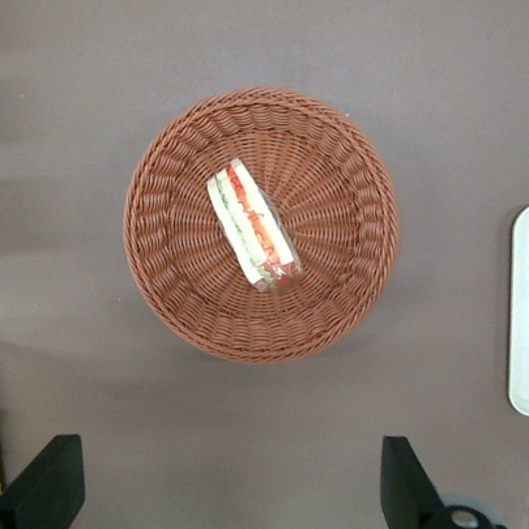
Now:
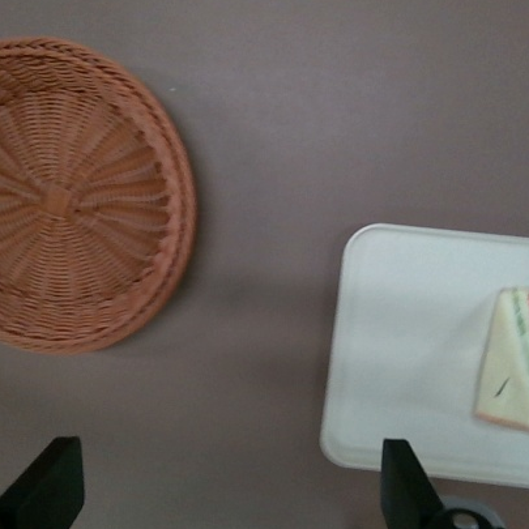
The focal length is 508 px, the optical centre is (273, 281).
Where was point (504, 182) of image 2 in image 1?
out of view
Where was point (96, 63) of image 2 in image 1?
[300, 102]
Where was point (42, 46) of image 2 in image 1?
[251, 96]
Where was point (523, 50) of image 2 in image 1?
out of view
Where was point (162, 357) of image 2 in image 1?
[359, 350]
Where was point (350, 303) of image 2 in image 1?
[521, 274]
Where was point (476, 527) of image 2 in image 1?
on the gripper
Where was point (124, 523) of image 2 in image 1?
[337, 505]
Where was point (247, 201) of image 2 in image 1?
[422, 201]
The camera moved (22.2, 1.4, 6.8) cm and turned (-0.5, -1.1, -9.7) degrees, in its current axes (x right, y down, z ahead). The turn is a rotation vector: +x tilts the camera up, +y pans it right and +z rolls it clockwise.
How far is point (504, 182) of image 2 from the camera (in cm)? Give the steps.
Match in image 1: out of view, so can't triangulate
Depth by eye ~ 49.2 cm
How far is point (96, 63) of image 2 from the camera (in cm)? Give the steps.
Match in image 1: (300, 102)
Lens distortion: small
Without the rotation = (300, 102) rotated by (0.5, 1.1, 9.7) degrees = (340, 105)
Parallax in x = 340 - 96 = 244 px
Pixels from centre = 340 - 273 = 67 px
Depth = (focal length * move right - pixels from centre * move ahead) / parallax = (508 * 22.2 - 67 * 6.8) / 244 = (11277.6 - 455.6) / 244 = 10822 / 244 = 44.4 cm
